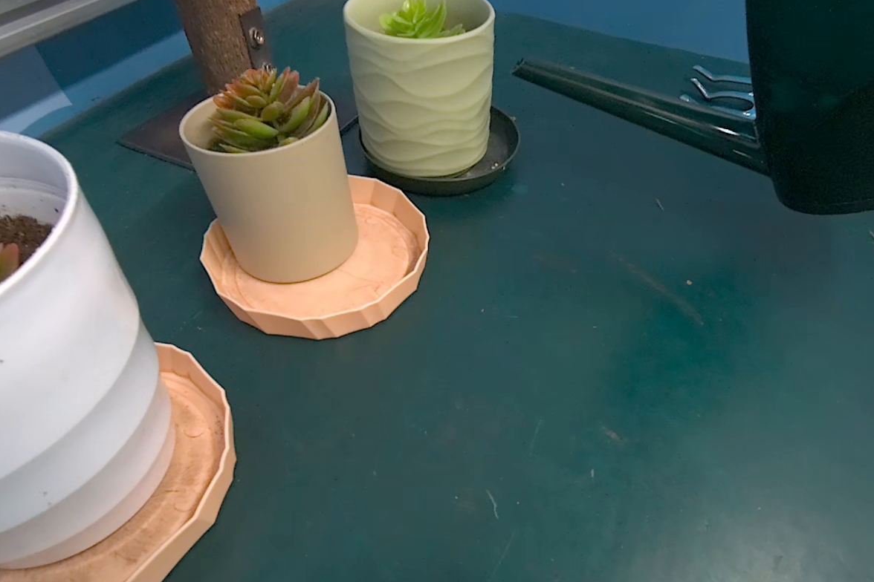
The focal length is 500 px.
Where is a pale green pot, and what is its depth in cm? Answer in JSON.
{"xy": [423, 101], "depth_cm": 34.2}
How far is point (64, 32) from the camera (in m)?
0.375
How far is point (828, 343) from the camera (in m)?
0.314
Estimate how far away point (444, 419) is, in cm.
27.0
